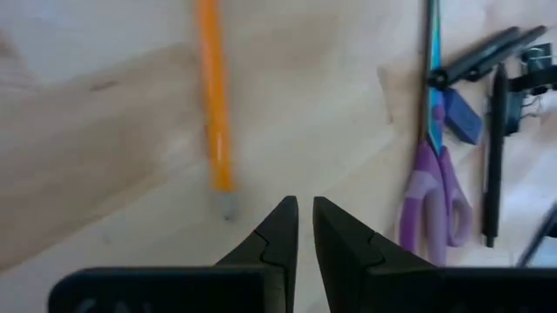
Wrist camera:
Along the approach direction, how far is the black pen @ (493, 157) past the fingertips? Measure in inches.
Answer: 4.4 inches
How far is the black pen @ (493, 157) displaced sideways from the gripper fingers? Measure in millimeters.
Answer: right by 157 millimeters
